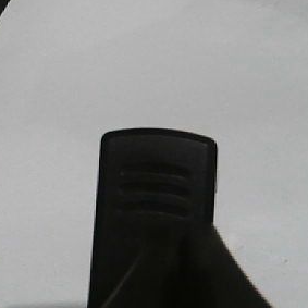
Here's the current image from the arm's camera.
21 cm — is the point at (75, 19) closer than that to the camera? no
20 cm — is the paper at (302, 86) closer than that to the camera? no
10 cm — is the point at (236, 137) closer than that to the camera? no
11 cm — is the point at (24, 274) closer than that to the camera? no
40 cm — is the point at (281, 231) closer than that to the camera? yes
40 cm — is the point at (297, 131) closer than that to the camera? yes
